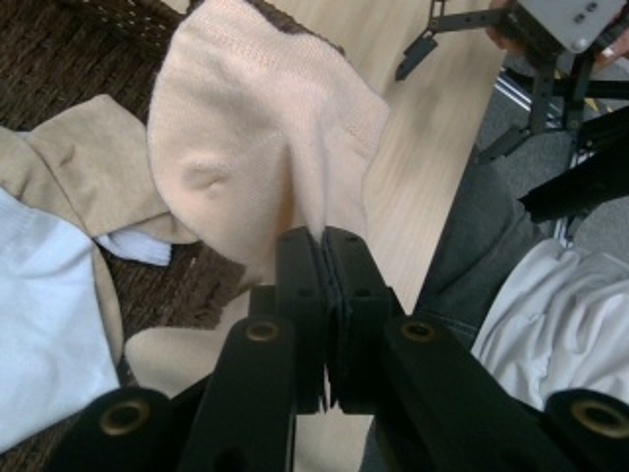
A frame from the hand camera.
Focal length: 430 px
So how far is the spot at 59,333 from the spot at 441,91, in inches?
14.8 in
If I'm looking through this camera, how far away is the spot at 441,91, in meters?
0.415 m
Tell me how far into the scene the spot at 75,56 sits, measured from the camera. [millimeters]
278 mm
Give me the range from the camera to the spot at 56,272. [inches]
9.7 in
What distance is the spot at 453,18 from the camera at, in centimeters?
32.2 cm
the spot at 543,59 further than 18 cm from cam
Yes
